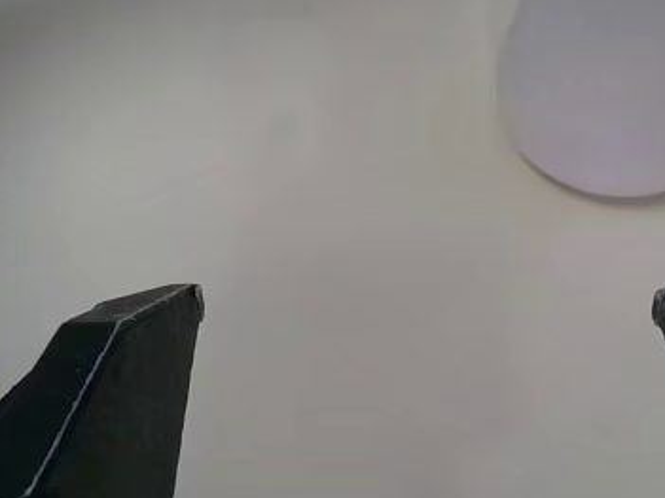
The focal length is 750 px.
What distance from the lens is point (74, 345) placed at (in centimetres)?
7.4

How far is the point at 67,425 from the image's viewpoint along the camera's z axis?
0.06 m

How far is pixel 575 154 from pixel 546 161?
1.2 cm

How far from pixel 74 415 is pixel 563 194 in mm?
214

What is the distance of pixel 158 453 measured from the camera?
0.278 feet

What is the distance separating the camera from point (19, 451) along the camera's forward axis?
6.2cm

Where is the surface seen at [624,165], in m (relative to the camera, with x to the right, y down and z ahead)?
(0.092, -0.026, 0.232)

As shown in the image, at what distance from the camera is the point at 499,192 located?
0.25 metres

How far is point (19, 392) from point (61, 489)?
11 millimetres

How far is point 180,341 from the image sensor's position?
0.322 ft

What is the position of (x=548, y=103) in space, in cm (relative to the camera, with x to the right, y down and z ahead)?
(6.8, -4.6, 23.1)

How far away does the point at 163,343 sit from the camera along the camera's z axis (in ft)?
0.29

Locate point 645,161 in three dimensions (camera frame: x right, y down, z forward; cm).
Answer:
(9.8, -2.7, 22.8)

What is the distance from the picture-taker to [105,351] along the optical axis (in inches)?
2.87

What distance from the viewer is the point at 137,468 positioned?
3.02 inches

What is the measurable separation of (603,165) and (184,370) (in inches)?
6.96
